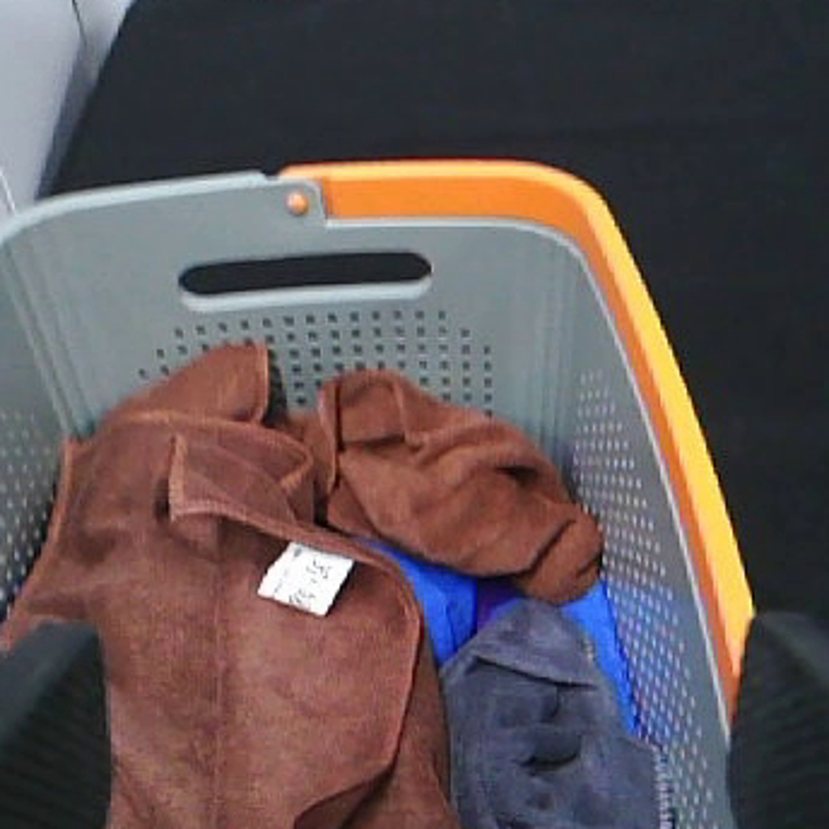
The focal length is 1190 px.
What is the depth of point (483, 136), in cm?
90.1
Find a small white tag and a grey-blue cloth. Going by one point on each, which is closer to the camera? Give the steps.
Small white tag: pixel (304, 574), depth ≈ 45.5 cm
Grey-blue cloth: pixel (579, 808), depth ≈ 41.2 cm
Comparison: 41.2 < 45.5
Closer: grey-blue cloth
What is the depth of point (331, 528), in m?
0.548
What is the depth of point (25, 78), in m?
0.934
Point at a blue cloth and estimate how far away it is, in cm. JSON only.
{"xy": [456, 596], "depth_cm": 51.3}
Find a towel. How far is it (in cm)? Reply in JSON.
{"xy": [249, 712], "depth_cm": 41.2}
